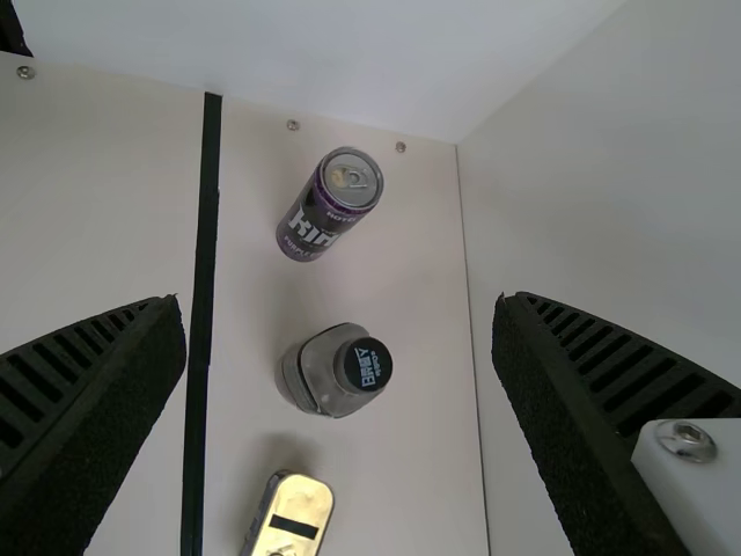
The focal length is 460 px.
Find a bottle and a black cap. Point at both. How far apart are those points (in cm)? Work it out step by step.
Bottle: pixel (330, 375), depth ≈ 33.1 cm
Black cap: pixel (366, 365), depth ≈ 31.7 cm
Gap across the image ≈ 2.8 cm
Depth gap = 33.1 - 31.7 = 1.4 cm
Distance = √(gap across the image² + depth gap²) = √(2.8² + 1.4²) = 3.1 cm
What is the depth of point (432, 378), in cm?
52.2
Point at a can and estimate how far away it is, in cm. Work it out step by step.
Position in the image: (343, 190)
Opposite edges: (306, 184), (350, 228)
Apparent size = √((350 - 306)² + (228 - 184)²) = 62 px
Actual size ≈ 5.0 cm
Distance from the camera = focal length · actual size / apparent size = 460 · 5.0 / 62 = 37.1 cm
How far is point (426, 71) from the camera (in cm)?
47.8
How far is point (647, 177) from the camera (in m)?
0.364
